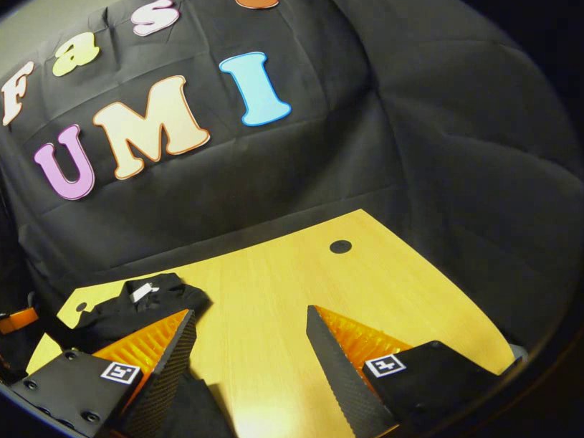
Query: Would you say the point at (164, 160) is behind the point at (339, 302), depth-wise, from the camera's view? (yes/no)
Result: yes
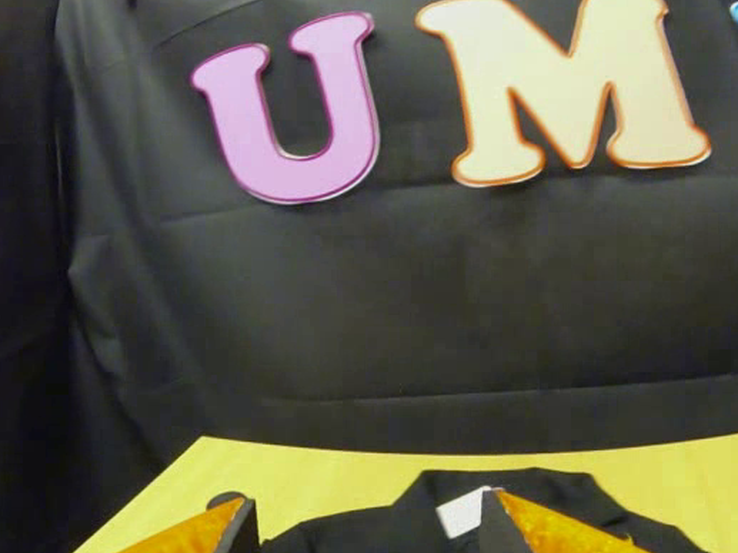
Query: Would you say the point at (56, 294) is behind the point at (567, 396), depth-wise, from the camera's view? (yes/no)
Result: yes
